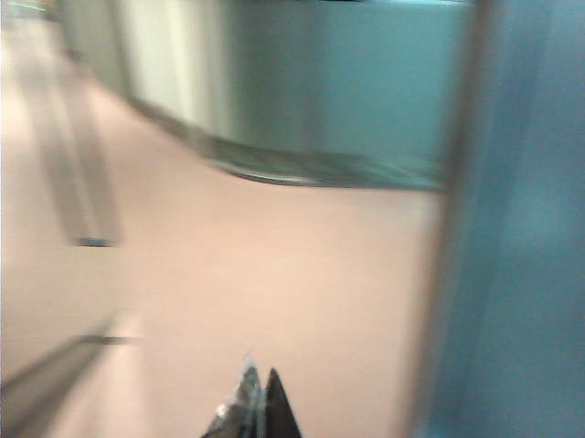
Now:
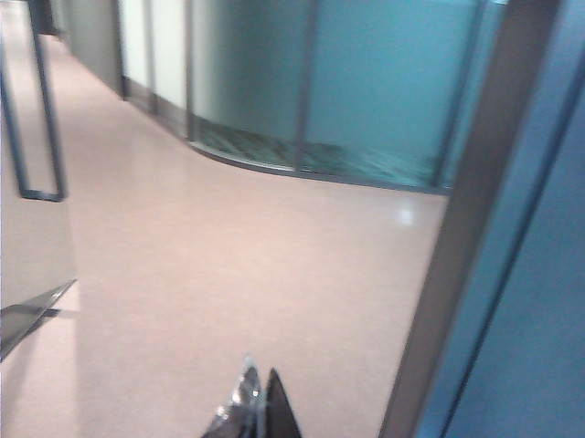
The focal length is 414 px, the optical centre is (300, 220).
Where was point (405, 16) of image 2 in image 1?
[405, 27]
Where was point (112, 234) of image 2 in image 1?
[150, 259]
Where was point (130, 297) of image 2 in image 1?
[172, 317]
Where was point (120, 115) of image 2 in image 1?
[143, 136]
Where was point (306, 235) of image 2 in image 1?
[325, 246]
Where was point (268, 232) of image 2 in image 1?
[289, 245]
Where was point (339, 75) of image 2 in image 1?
[346, 87]
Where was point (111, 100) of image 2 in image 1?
[133, 122]
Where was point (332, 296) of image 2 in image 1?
[351, 304]
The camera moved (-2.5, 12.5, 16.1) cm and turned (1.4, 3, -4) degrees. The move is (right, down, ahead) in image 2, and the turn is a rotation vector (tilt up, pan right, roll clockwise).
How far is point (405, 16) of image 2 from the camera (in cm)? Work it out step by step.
Same point in image 1: (405, 27)
Lens distortion: small
Without the rotation = (405, 27) rotated by (-1.4, -3, 4) degrees = (394, 48)
Parallax in y = 48 - 16 = 32 px
Pixels from centre = 48 - 220 = -172 px
Depth = (focal length × move down - pixels from centre × move ahead) / parallax = (414 × 12.5 - (-172) × 16.1) / 32 = (5175 - (-2769.2)) / 32 = 7944.2 / 32 = 248.3 cm
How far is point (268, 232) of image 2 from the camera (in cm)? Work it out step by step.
Same point in image 1: (289, 245)
Lens distortion: small
Without the rotation = (289, 245) rotated by (-1.4, -3, 4) degrees = (265, 254)
Parallax in y = 254 - 232 = 22 px
Pixels from centre = 254 - 220 = 34 px
Depth = (focal length × move down - pixels from centre × move ahead) / parallax = (414 × 12.5 - 34 × 16.1) / 22 = (5175 - 547.4) / 22 = 4627.6 / 22 = 210.3 cm
